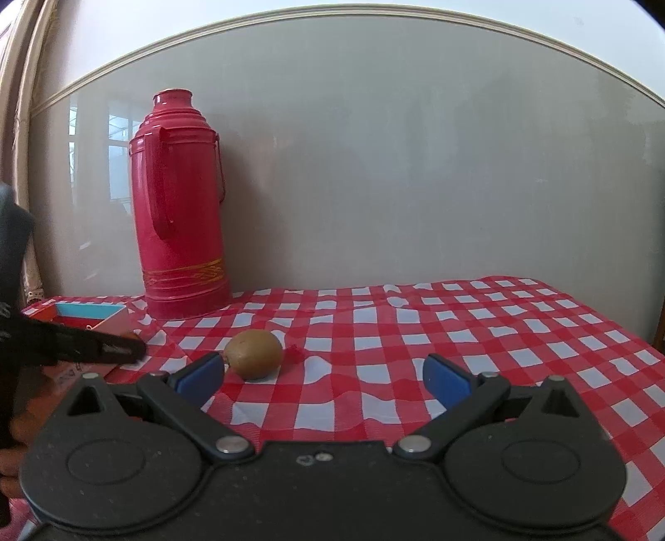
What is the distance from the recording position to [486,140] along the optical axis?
1.575ft

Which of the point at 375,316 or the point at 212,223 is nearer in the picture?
the point at 375,316

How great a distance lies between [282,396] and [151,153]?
33.8 centimetres

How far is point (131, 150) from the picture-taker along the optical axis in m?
0.384

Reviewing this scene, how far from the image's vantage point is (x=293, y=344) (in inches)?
13.14

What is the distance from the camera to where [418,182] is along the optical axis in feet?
1.679

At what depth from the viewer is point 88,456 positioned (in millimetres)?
41

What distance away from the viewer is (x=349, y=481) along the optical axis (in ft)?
0.154

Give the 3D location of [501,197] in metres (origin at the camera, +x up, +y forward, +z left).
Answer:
(0.161, 0.506, -0.339)

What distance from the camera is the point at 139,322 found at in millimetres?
417

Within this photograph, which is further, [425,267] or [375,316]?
[425,267]

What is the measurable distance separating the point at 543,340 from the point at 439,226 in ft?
0.964

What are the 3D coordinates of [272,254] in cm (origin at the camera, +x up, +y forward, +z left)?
(5.0, 55.7, 9.3)

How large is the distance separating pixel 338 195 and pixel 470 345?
33.6 centimetres

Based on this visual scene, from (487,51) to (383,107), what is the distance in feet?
0.900

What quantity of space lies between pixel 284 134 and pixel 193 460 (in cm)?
54.3

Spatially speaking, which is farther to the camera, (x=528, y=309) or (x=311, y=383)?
(x=528, y=309)

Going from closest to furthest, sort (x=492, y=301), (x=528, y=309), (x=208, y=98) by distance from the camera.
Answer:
(x=528, y=309) < (x=492, y=301) < (x=208, y=98)

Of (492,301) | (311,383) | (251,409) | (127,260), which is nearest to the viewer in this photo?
(251,409)

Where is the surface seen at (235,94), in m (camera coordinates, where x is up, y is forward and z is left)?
(0.350, 0.484, 0.165)

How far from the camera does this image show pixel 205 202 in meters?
0.431

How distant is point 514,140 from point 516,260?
0.241 meters

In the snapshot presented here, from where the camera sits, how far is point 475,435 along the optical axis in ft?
0.182
